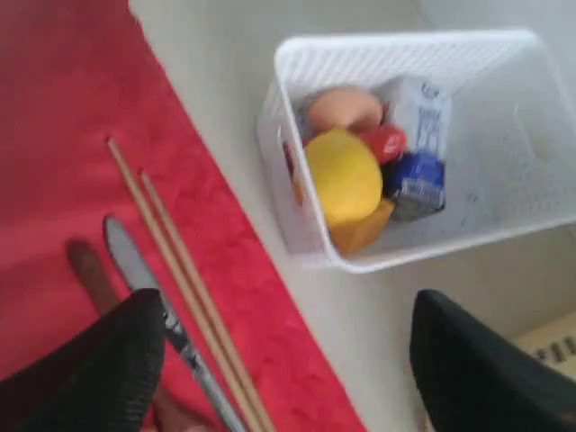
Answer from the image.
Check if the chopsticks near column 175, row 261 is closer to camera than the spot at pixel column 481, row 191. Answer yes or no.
yes
